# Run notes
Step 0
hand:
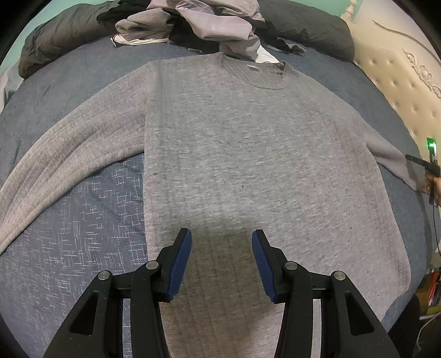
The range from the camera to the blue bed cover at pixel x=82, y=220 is 13.7 centimeters.
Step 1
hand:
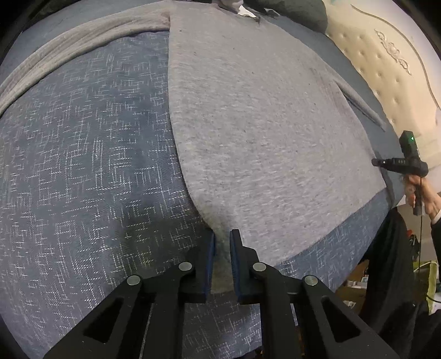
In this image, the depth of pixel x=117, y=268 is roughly 9.6 centimeters.
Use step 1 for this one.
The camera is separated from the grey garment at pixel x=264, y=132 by 17.0 centimeters.
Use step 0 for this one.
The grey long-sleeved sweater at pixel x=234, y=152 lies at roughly 19.0 centimeters from the camera.
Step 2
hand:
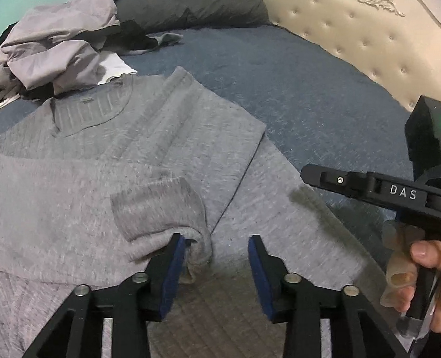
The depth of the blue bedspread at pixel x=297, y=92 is 40.3 centimeters.
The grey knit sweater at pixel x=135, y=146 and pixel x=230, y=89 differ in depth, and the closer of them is the grey knit sweater at pixel x=135, y=146.
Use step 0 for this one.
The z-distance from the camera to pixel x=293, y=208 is 17.2 centimeters.
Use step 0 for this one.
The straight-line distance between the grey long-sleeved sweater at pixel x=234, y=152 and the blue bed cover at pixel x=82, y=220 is 19.0 centimeters.
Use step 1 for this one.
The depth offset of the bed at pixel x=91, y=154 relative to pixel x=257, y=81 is -8.3 centimeters.
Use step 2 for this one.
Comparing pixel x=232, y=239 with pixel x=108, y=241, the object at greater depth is pixel x=232, y=239.
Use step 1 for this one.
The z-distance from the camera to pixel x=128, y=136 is 12.5 centimeters.
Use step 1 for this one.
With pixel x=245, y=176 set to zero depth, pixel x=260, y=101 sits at 3.6 centimeters.
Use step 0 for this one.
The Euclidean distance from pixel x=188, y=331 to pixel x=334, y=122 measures 36.7 centimeters.
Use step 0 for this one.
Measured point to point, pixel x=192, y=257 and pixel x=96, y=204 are 11.6 centimeters apart.
